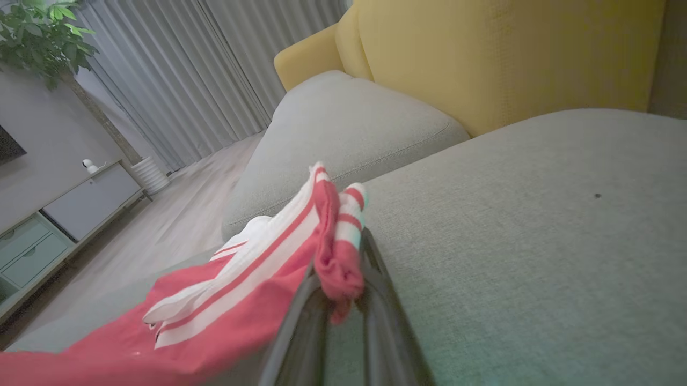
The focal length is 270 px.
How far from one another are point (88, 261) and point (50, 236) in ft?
0.994

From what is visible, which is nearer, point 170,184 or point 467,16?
point 467,16

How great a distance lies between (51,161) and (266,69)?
2.243 m

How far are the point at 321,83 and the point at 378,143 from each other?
135.8 cm

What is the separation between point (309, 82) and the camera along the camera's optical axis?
202.6cm

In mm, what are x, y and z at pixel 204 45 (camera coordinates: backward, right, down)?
(-2940, -1586, -1918)

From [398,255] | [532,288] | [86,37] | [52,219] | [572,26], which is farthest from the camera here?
[86,37]

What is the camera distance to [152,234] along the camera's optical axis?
1.811 m

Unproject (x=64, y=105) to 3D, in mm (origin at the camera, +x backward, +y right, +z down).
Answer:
(-2376, -2659, -1036)

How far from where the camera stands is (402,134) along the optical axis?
0.510 metres

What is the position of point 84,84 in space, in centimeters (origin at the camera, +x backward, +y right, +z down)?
(-269.3, -277.7, -139.1)

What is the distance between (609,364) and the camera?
111 mm

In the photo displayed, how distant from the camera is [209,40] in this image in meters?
2.919

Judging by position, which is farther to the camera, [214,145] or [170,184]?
[214,145]

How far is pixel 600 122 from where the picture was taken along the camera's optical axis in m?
0.264

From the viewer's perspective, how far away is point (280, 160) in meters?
0.623

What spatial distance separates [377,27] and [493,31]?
0.679m

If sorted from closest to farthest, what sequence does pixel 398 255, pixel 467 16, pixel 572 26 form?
pixel 398 255 < pixel 572 26 < pixel 467 16

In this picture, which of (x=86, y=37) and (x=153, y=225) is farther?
(x=86, y=37)

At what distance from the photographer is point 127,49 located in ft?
9.394

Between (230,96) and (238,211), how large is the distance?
3.261m

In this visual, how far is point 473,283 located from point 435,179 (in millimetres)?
146

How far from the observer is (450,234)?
207 millimetres
